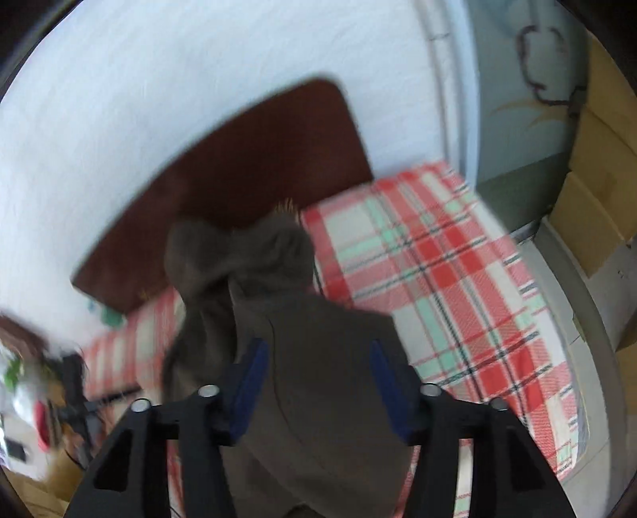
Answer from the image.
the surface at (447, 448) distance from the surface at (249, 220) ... 49.6 cm.
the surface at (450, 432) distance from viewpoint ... 6.0 cm.
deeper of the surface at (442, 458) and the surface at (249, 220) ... The surface at (249, 220).
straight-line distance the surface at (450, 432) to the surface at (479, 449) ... 2.1 cm.
